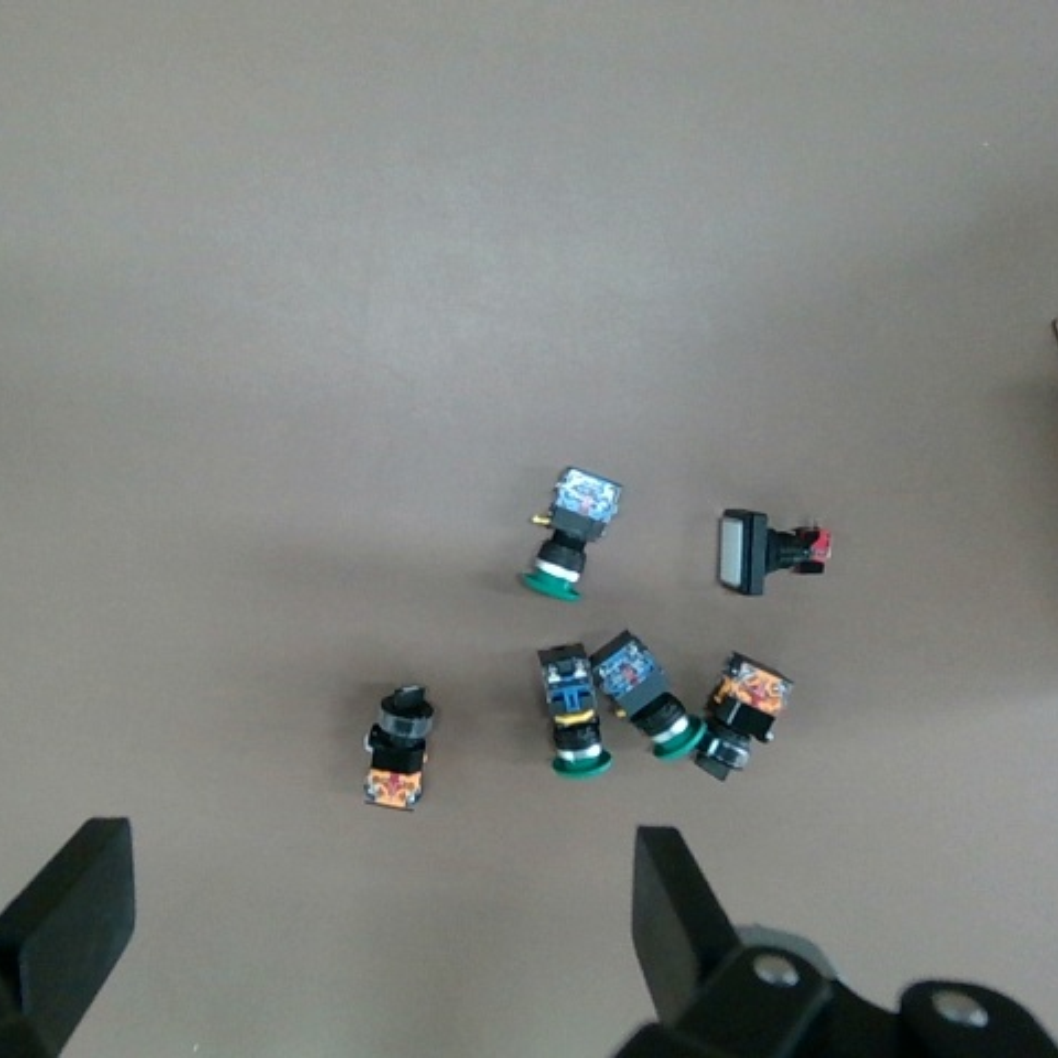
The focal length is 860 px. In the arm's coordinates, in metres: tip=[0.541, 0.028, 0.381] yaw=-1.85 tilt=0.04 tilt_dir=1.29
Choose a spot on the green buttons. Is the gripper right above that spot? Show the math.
Green buttons: pixel (631, 688)
Where the gripper would land: (452, 556)
Offset right in the image ≈ 0.111 m
Offset up in the image ≈ -0.081 m
Image right, in the arm's axes = (cos(yaw), sin(yaw)) = (cos(-1.85), sin(-1.85)) = (-0.276, -0.961)
Image up, in the arm's axes = (-sin(yaw), cos(yaw)) = (0.961, -0.276)
Move = offset right * image right + offset up * image up = 0.111 * (-0.276, -0.961) + (-0.081) * (0.961, -0.276) = (-0.108, -0.084) m
New position = tip + move = (0.541, 0.028) + (-0.108, -0.084) = (0.433, -0.056) m
Length of the move = sqrt((-0.108)^2 + (-0.084)^2) = 0.137 m
Lined up (within 0.02 m)? 0.137 >= 0.02, so no
